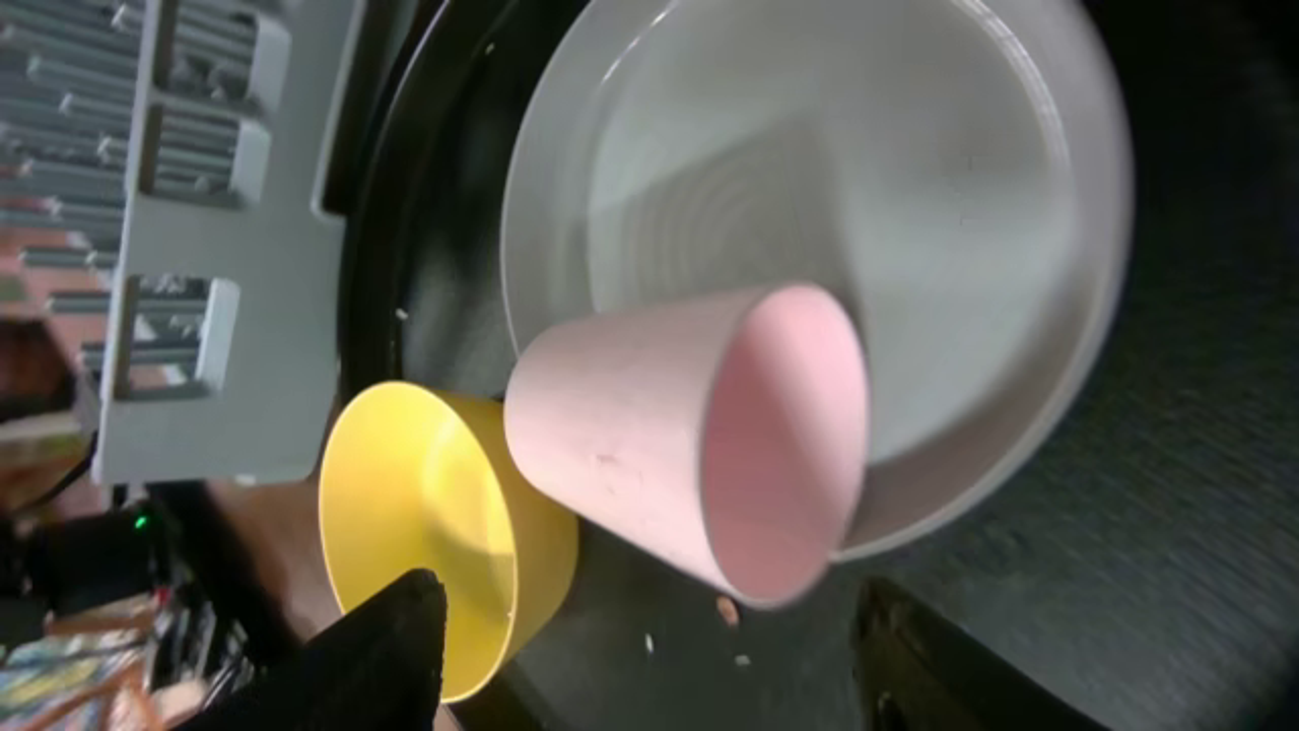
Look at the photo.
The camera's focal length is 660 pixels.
Is the width of the pink cup above 1 inch? Return a boolean. -> True
What's the span of the pink cup along its longest direction? -> Around 3.9 inches, longest side.
how far away is the pink cup from the camera in this shot -> Roughly 5.3 inches.
